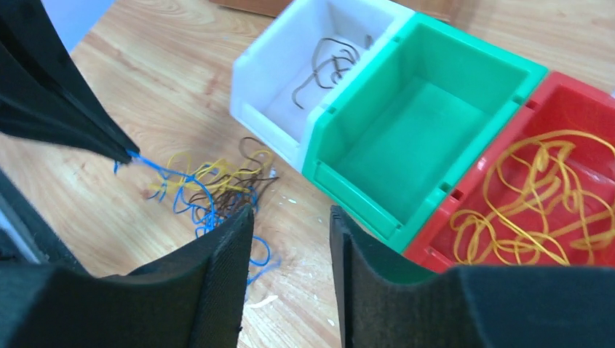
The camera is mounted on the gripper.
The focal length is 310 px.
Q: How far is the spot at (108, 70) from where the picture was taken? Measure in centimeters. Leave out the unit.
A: 50.3
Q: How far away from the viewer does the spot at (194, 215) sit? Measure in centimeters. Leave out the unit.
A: 36.8
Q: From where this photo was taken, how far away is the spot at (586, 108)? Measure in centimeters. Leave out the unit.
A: 22.9
